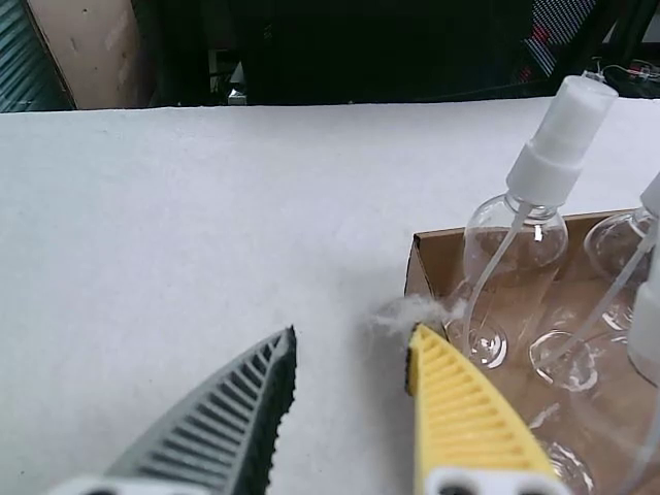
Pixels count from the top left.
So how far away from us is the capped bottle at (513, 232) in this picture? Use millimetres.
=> about 190 mm
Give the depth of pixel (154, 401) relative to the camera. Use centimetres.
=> about 24 cm
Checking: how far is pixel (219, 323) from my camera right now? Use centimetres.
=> about 27 cm
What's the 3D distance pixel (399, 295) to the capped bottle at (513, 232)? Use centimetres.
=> about 11 cm
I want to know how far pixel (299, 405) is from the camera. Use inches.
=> about 9 in
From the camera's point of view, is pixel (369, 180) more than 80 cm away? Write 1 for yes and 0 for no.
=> 0
